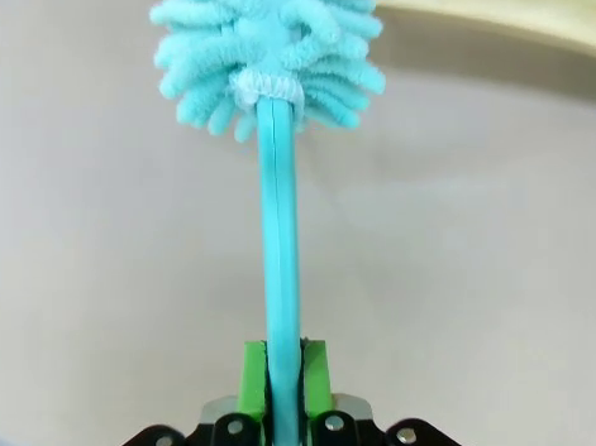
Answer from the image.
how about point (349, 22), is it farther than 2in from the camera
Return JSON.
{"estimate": true}
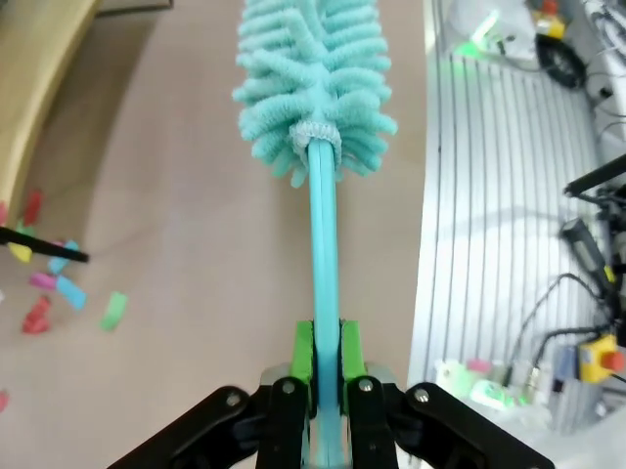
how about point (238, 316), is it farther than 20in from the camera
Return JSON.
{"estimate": false}
